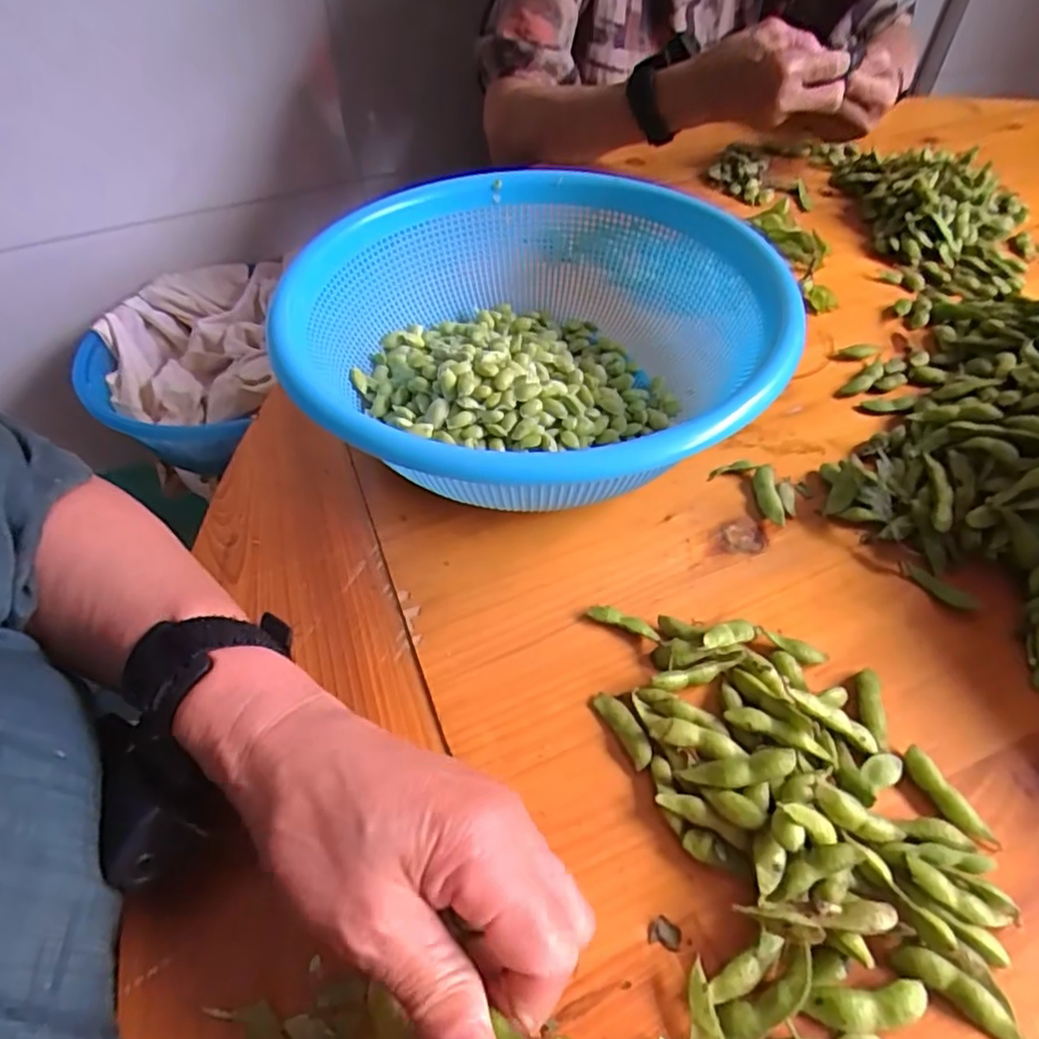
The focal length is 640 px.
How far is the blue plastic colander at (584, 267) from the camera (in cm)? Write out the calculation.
Edge pixels: (266, 337), (807, 337)
Real size ≈ 32.5 cm
Size in pixels = 807 − 266 = 541 px
Distance from the camera = focal length × real size / size in pixels = 640 × 32.5 / 541 = 38.4 cm
